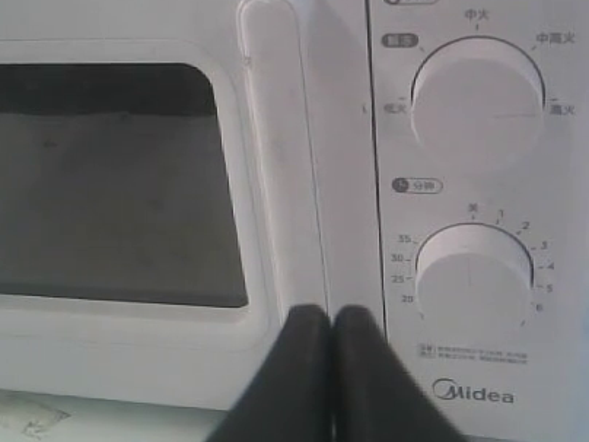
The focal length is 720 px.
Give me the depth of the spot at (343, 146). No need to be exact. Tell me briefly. Roughly 27 cm from the viewpoint.
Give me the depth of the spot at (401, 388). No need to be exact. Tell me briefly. Roughly 9 cm from the viewpoint.
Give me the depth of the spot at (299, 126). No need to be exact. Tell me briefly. Roughly 23 cm from the viewpoint.
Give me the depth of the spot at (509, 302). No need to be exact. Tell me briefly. Roughly 28 cm from the viewpoint.
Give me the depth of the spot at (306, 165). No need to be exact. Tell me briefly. Roughly 24 cm from the viewpoint.
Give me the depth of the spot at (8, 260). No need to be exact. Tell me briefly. Roughly 36 cm from the viewpoint.
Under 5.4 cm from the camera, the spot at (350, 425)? No.
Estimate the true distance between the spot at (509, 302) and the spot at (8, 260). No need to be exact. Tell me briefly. Straight line: 24 cm.
